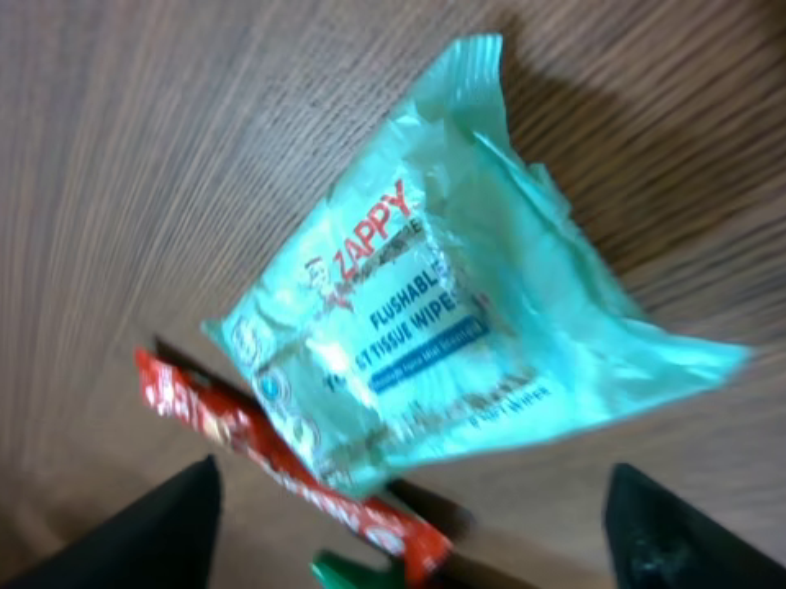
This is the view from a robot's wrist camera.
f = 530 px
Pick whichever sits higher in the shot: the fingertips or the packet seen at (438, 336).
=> The packet seen at (438, 336)
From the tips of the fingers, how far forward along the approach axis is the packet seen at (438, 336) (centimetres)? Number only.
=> 2.9
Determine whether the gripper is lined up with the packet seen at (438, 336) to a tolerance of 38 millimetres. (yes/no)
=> Yes
